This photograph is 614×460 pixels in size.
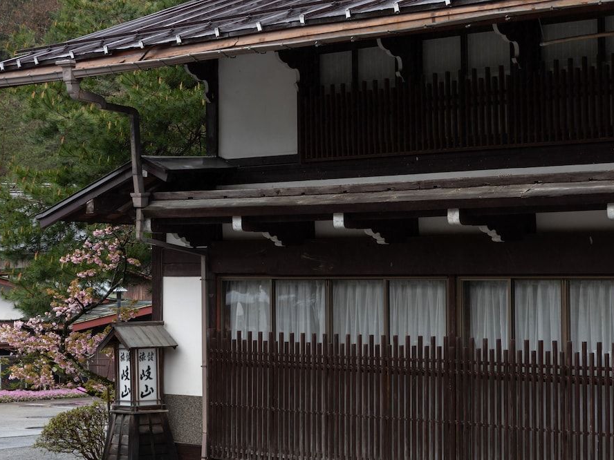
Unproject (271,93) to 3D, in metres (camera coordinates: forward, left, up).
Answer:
(11.98, 0.45, 1.72)

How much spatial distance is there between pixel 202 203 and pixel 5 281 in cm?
2929

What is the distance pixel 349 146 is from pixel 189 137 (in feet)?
24.8

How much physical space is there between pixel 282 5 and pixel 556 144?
10.6ft

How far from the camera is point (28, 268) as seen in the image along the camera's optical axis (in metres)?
17.5

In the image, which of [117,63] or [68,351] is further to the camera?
[68,351]

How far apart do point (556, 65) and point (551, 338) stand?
2912 millimetres

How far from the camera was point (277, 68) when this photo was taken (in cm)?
1192

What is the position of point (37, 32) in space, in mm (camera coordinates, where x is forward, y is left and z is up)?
(48257, 13651, 10041)

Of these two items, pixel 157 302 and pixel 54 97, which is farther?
pixel 54 97

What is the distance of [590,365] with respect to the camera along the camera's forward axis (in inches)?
371

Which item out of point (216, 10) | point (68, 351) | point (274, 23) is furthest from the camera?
point (68, 351)

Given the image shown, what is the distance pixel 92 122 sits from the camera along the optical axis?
1698 centimetres

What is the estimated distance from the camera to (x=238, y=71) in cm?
1225

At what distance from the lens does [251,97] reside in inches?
478

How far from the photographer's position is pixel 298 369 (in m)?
11.4

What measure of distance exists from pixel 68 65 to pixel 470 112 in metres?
4.46

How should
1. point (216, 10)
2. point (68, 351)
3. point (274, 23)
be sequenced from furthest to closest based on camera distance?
point (68, 351) > point (216, 10) > point (274, 23)

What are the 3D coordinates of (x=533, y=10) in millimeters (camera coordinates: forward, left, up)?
(7924, -1892, 1834)

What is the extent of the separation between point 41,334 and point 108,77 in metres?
5.77

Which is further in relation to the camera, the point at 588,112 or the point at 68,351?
the point at 68,351

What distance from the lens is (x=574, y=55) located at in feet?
32.9

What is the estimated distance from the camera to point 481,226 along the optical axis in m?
9.78
